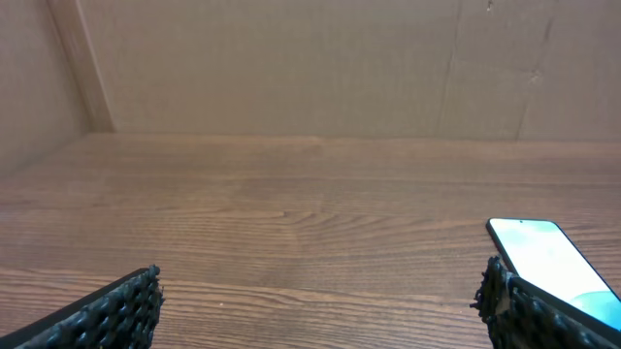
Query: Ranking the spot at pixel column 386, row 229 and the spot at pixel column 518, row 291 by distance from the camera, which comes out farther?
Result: spot at pixel column 386, row 229
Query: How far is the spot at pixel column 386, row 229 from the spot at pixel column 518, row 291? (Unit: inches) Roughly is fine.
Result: 12
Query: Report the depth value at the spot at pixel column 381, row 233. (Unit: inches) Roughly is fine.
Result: 15
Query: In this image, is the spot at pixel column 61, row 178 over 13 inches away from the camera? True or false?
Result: True
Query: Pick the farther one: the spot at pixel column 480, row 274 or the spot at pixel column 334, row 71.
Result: spot at pixel column 334, row 71
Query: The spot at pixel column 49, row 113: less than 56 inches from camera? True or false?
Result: True
